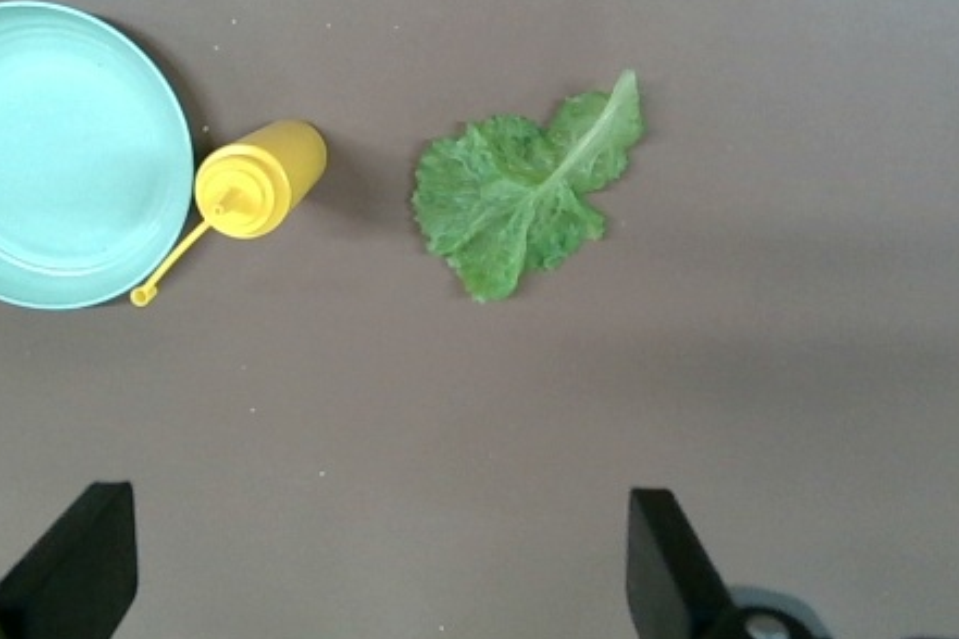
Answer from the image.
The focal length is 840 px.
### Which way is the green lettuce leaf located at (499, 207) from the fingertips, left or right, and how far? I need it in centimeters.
4.9 cm right.

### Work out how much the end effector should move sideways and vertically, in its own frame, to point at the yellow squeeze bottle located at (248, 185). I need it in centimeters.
8.1 cm left; 3.9 cm up.

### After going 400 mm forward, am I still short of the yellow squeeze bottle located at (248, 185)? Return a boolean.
False

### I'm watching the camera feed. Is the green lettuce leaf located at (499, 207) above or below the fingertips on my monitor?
Above.

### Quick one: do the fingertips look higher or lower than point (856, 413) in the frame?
Lower.

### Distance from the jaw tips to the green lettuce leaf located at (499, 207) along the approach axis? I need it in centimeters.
38.1 cm.

